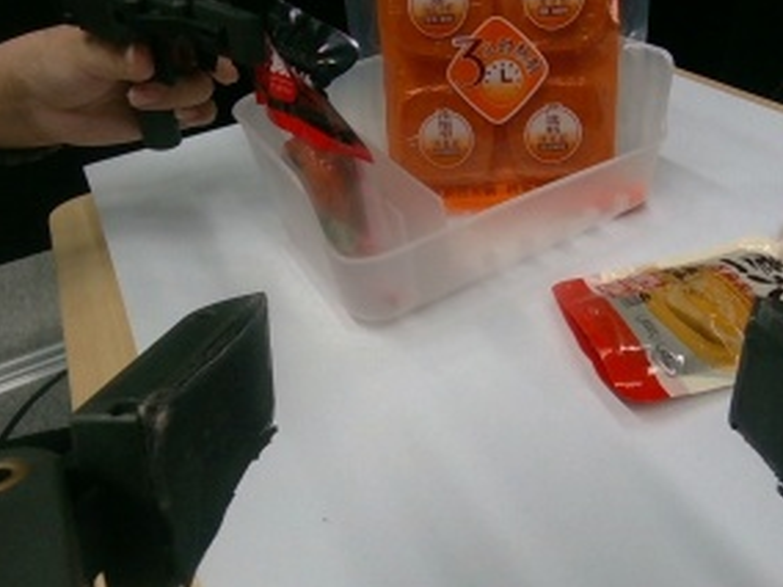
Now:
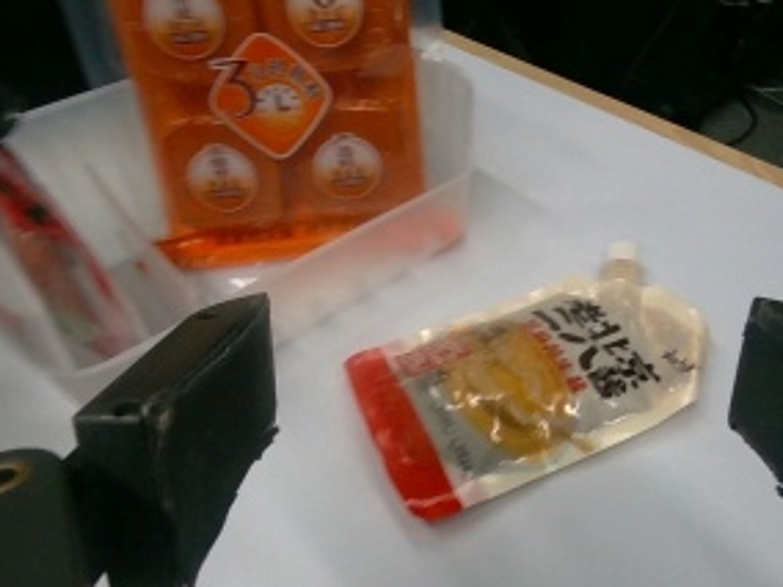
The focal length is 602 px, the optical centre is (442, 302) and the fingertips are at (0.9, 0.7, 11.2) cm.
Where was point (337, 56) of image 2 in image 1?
[557, 37]
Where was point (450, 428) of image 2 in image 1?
[655, 335]
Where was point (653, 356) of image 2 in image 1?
out of view
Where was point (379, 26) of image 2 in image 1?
[595, 12]
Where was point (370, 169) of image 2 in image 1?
[572, 136]
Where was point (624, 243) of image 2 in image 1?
out of view
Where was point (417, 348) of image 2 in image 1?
[616, 280]
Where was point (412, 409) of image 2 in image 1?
[619, 319]
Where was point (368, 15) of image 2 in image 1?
[588, 2]
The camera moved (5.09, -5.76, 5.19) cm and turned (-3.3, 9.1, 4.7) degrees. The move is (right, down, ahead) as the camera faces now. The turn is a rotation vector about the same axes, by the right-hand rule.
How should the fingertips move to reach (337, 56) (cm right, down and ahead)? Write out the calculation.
Match in image 1: (557, 37)
Lens distortion: small
Corrected for the turn = (557, 37) rotated by (3.3, -9.1, -4.7) degrees = (438, -6)
Parallax in x = 438 - 337 = 101 px
Pixels from centre = 438 - 442 = -4 px
Depth = (focal length · move right - pixels from centre · move ahead) / parallax = (602 · 5.09 - (-4) · 5.19) / 101 = (3064.18 - (-20.76)) / 101 = 3084.94 / 101 = 30.5 cm
Right of the camera = (x - centre x) · depth / focal length = (337 - 442) · 30.5 / 602 = -5.3 cm
Down from the camera = (y - centre y) · depth / focal length = (56 - 302) · 30.5 / 602 = -12.5 cm
From the fingertips = (right, down, depth) - fingertips = (-5.3, -12.5, 30.5) - (0.9, 0.7, 11.2) = (-6.2, -13.2, 19.3) cm
Would the fingertips close on that exact spot? no
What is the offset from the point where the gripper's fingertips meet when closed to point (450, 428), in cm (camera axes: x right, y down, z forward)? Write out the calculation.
Match in image 1: (655, 335)
Lens distortion: small
Corrected for the turn = (655, 335) rotated by (3.3, -9.1, -4.7) degrees = (553, 287)
Parallax in y = 287 - 428 = -141 px
Pixels from centre = 287 - 302 = -15 px
Depth = (focal length · move down - pixels from centre · move ahead) / parallax = (602 · (-5.76) - (-15) · 5.19) / (-141) = (-3467.52 - (-77.85)) / (-141) = -3389.67 / (-141) = 24.0 cm
Right of the camera = (x - centre x) · depth / focal length = (450 - 442) · 24.0 / 602 = 0.3 cm
Down from the camera = (y - centre y) · depth / focal length = (428 - 302) · 24.0 / 602 = 5.0 cm
From the fingertips = (right, down, depth) - fingertips = (0.3, 5.0, 24.0) - (0.9, 0.7, 11.2) = (-0.6, 4.3, 12.8) cm
Would the fingertips close on that exact spot? no
